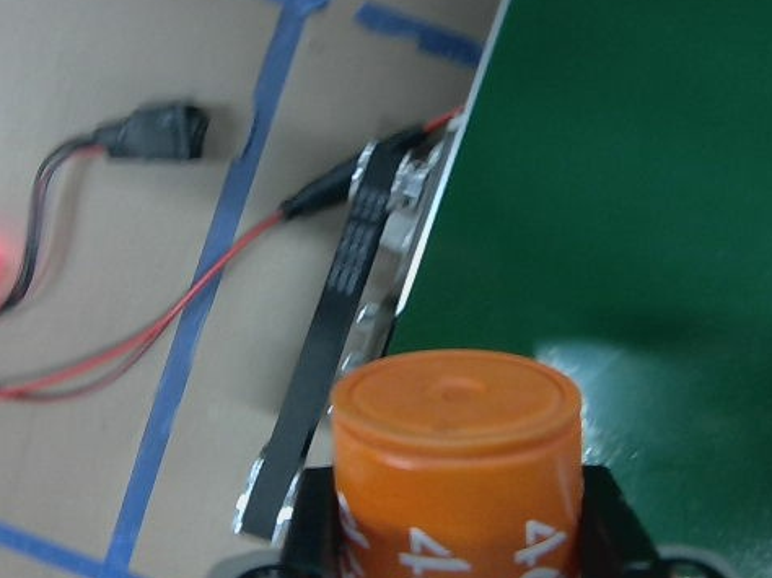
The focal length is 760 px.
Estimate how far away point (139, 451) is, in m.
0.300
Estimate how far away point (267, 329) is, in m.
0.289
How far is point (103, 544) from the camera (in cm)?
30.6
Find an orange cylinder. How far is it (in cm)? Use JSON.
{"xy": [456, 440], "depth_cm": 12.5}
